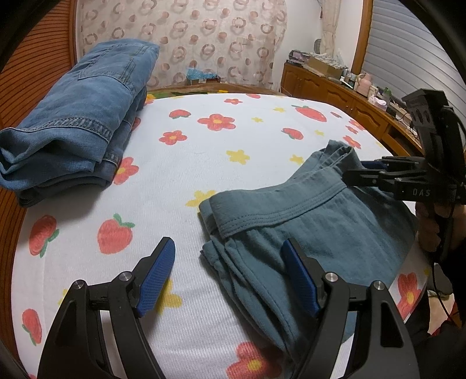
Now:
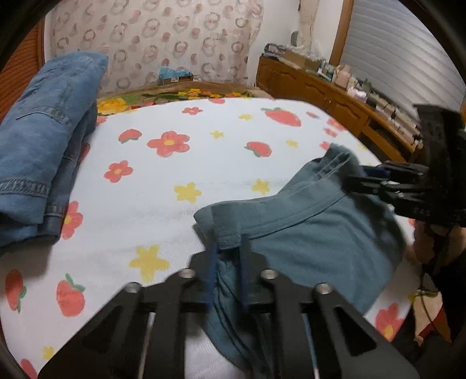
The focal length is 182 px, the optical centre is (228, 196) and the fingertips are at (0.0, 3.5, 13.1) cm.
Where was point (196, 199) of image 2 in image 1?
[245, 162]
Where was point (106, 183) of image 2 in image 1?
[162, 145]
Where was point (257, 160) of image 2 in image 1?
[292, 141]
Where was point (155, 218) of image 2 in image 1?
[211, 171]
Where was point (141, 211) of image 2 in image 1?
[197, 166]
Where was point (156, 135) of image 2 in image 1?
[204, 115]
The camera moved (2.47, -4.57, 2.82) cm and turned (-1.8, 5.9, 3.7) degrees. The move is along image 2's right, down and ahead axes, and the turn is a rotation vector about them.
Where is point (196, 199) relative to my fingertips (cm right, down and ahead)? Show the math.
In image 1: (245, 162)
Lens distortion: small
Corrected for the turn = (245, 162) rotated by (1.8, -5.9, -3.7) degrees = (224, 156)
Parallax in y = 156 - 199 = -43 px
Pixels from centre = 156 - 196 = -40 px
Depth = (focal length * move down - pixels from centre * move ahead) / parallax = (182 * (-4.57) - (-40) * 2.82) / (-43) = (-831.74 - (-112.8)) / (-43) = -718.94 / (-43) = 16.7 cm
Right of the camera = (x - centre x) * depth / focal length = (196 - 228) * 16.7 / 182 = -2.9 cm
Down from the camera = (y - centre y) * depth / focal length = (199 - 196) * 16.7 / 182 = 0.3 cm
From the fingertips = (right, down, depth) - fingertips = (-2.9, 0.3, 16.7) - (0.0, 3.5, 13.1) = (-2.9, -3.2, 3.6) cm
Between the fingers? no
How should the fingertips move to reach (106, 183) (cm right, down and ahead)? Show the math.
In image 1: (162, 145)
Lens distortion: significant, but it mostly cancels in the depth
Corrected for the turn = (162, 145) rotated by (1.8, -5.9, -3.7) degrees = (136, 142)
Parallax in y = 142 - 183 = -41 px
Pixels from centre = 142 - 196 = -54 px
Depth = (focal length * move down - pixels from centre * move ahead) / parallax = (182 * (-4.57) - (-54) * 2.82) / (-41) = (-831.74 - (-152.28)) / (-41) = -679.46 / (-41) = 16.6 cm
Right of the camera: about -13.3 cm
Down from the camera: about -1.4 cm
From the fingertips = (right, down, depth) - fingertips = (-13.3, -1.4, 16.6) - (0.0, 3.5, 13.1) = (-13.3, -4.9, 3.5) cm
Between the fingers? no
